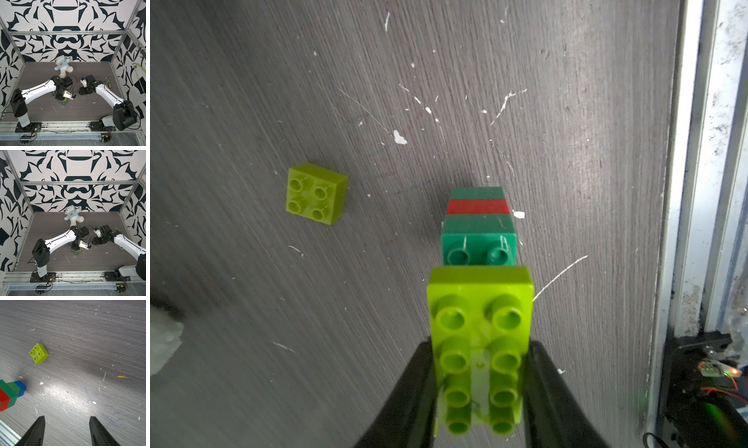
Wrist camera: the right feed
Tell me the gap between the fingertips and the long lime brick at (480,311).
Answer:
Around 33 mm
